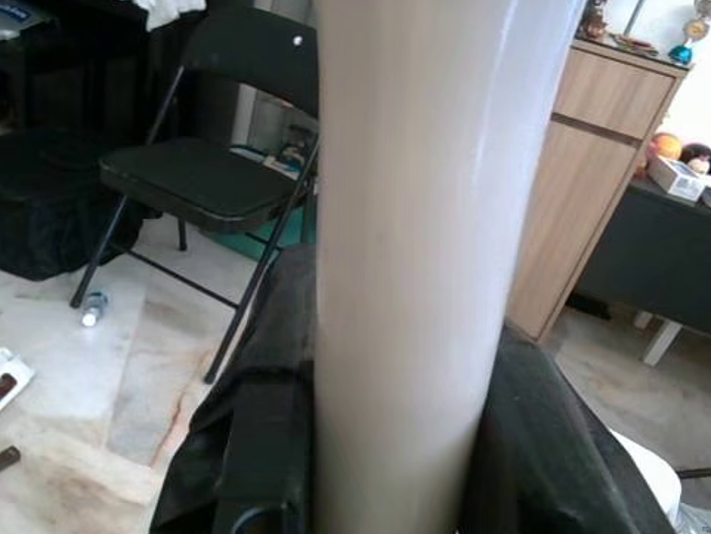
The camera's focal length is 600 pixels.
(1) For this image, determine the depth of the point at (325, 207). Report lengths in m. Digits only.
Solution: 0.065
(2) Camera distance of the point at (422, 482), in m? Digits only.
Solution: 0.070
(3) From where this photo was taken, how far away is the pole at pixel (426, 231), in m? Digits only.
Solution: 0.059
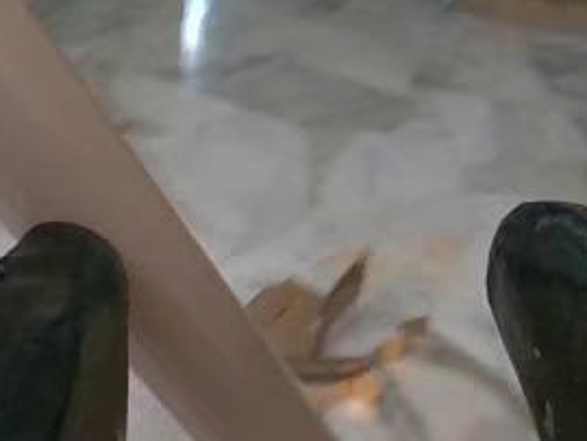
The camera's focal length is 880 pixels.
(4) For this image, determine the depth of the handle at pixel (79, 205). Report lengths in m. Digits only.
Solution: 0.098
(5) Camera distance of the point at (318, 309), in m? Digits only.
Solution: 1.332
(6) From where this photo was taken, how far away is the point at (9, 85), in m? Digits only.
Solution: 0.090
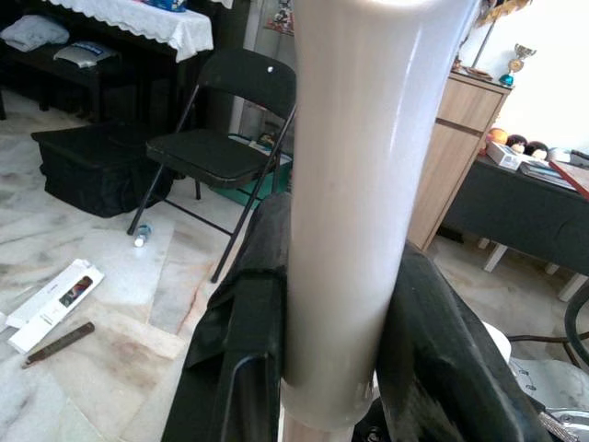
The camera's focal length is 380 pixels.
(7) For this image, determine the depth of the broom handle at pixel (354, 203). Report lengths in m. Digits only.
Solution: 0.058
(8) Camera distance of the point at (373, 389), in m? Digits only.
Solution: 0.088
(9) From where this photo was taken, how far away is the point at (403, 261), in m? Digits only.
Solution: 0.076
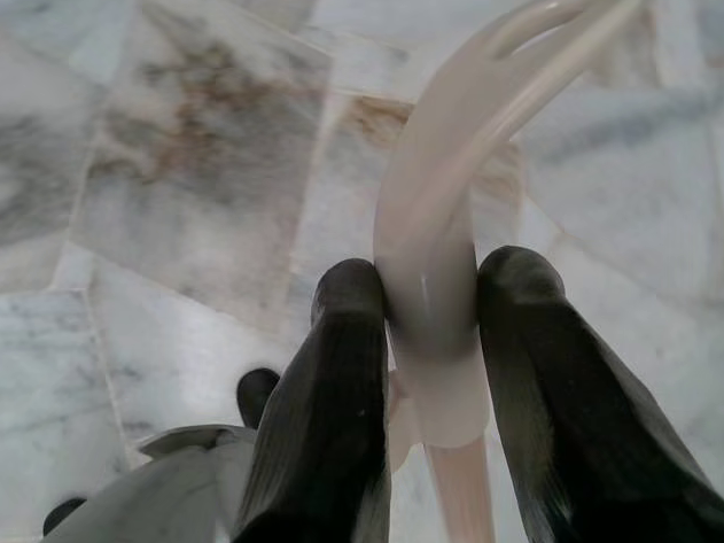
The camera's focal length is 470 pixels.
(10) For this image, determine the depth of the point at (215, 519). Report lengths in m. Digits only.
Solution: 0.181
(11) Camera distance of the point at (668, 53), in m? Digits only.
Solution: 0.799
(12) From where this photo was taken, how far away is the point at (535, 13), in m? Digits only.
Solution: 0.070
